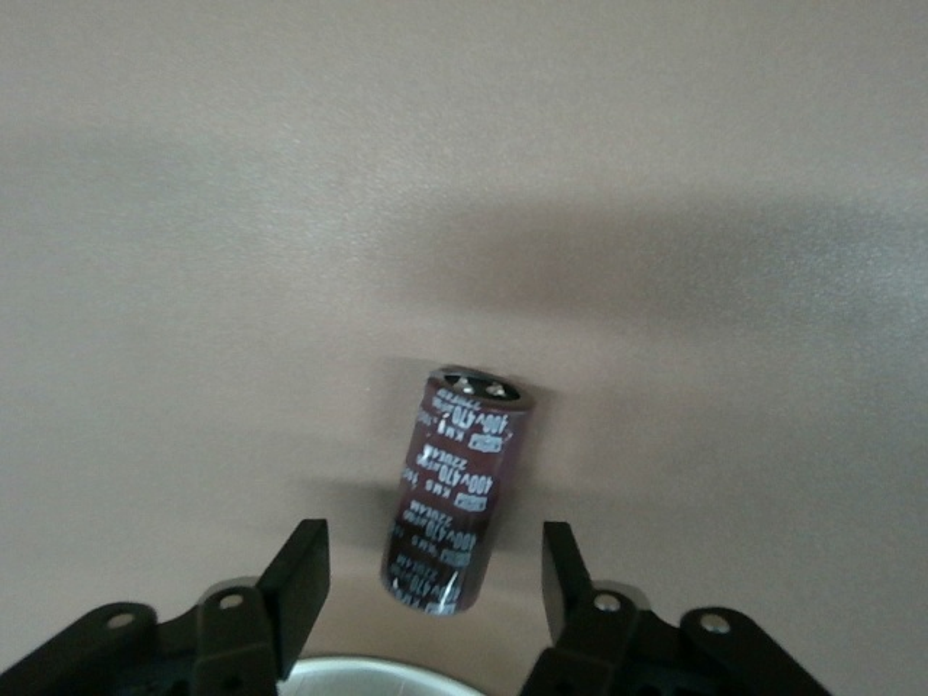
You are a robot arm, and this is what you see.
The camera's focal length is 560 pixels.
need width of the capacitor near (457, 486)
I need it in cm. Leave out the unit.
2.7
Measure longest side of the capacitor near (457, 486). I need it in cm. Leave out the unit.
6.6
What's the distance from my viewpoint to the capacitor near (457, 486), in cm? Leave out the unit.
14.3
